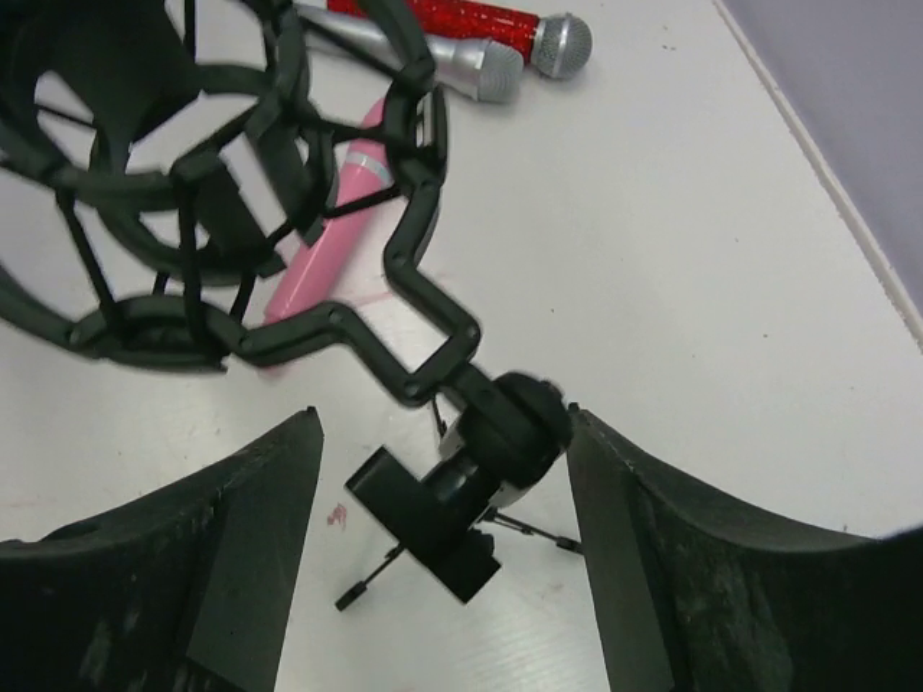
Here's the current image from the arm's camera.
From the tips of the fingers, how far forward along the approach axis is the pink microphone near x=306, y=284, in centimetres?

21.4

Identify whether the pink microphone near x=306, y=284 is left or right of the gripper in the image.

left

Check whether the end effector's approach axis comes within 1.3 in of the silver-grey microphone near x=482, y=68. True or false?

false

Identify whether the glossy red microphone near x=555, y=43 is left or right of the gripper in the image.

right

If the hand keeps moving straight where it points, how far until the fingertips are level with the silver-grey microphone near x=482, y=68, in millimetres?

387

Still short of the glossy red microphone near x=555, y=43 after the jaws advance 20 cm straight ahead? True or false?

true

